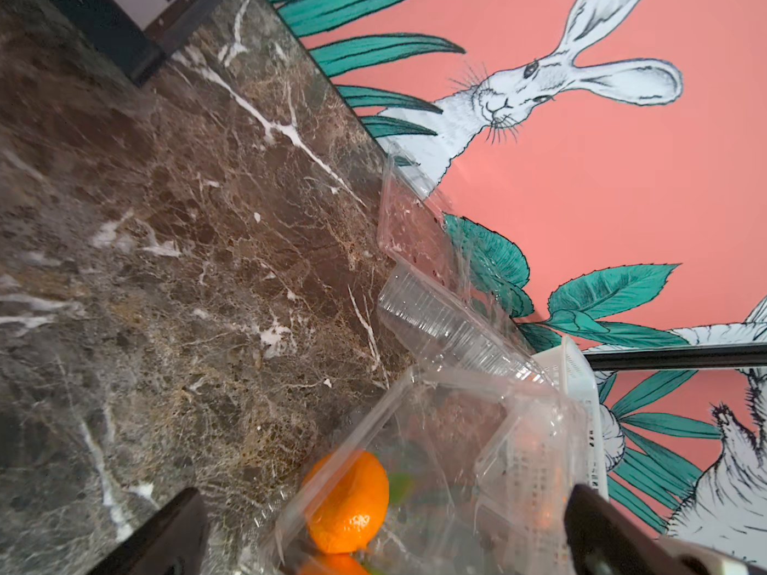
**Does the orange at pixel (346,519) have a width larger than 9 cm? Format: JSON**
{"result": false}

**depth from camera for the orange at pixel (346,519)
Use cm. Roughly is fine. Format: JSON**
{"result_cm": 23}

